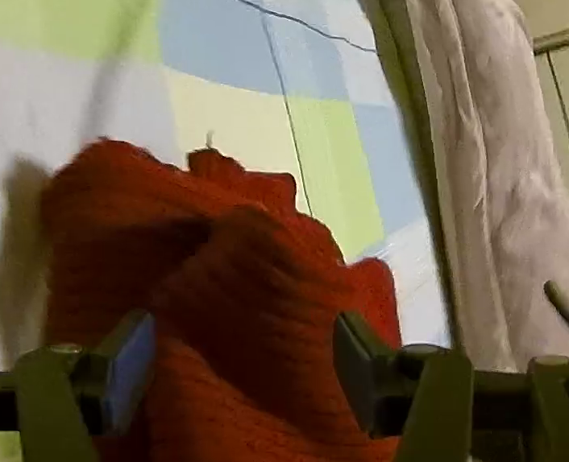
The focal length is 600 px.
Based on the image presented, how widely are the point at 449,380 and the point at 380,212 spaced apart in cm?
53.8

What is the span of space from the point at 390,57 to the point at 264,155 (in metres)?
0.43

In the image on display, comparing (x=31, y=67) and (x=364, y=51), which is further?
(x=364, y=51)

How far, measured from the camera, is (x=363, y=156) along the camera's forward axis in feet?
2.01

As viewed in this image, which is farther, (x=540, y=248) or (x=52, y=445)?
(x=540, y=248)

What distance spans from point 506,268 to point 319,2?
16.05 inches

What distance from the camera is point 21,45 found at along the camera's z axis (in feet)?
0.72

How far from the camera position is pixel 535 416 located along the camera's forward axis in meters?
0.08

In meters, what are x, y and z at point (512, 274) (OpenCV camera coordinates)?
(0.296, 0.060, 0.741)

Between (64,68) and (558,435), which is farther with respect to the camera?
(64,68)

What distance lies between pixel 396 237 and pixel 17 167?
19.54 inches

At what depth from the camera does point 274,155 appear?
434 millimetres

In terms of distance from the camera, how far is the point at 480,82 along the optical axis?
72.6 cm

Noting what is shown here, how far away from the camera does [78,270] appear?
18.3 cm

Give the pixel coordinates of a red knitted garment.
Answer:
[211,274]

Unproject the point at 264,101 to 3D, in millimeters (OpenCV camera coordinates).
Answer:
(-14, -95, 435)

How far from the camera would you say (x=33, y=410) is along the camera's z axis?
0.08 m

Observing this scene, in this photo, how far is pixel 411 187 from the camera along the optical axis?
2.430ft
